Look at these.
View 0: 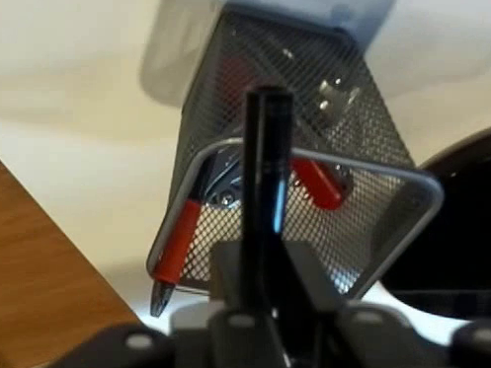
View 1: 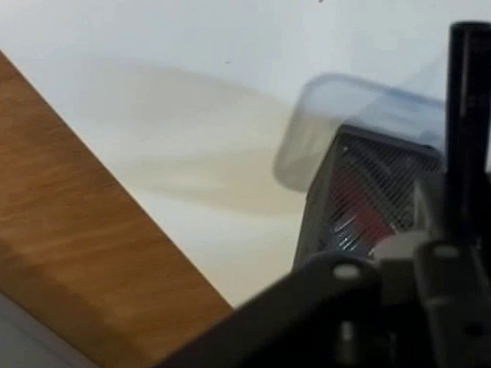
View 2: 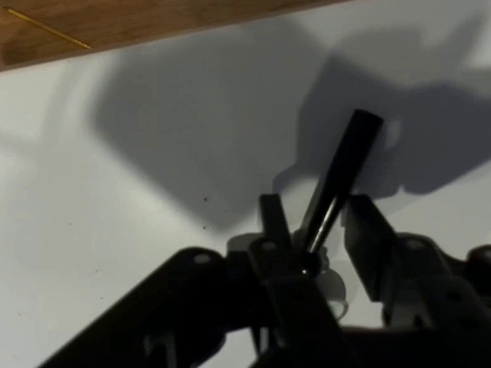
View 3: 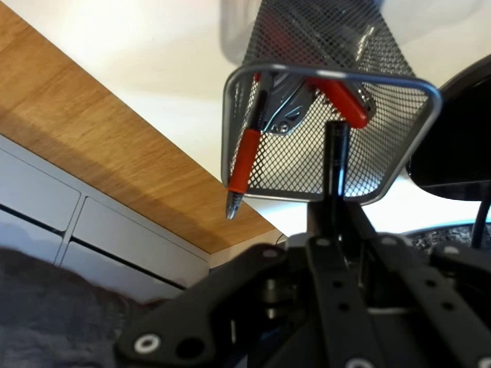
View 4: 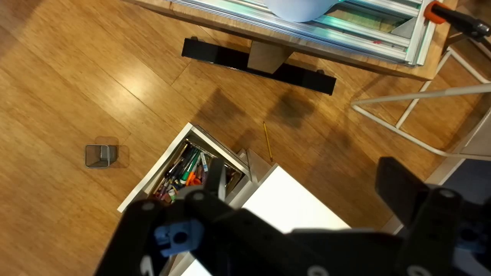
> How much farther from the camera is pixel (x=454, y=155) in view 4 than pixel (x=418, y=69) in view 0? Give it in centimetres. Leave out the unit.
96.7
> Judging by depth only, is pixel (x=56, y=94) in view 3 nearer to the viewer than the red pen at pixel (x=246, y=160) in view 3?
no
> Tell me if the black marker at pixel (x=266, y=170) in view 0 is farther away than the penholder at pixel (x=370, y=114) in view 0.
no
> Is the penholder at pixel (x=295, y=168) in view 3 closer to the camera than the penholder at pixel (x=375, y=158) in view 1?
yes
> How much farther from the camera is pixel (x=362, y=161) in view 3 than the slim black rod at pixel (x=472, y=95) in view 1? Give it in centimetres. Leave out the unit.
9.1
